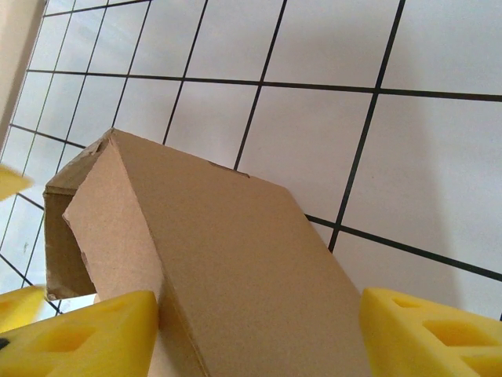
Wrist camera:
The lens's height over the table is 8.6 inches.
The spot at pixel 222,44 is 0.0 inches above the table.
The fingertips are 5.3 inches off the table.
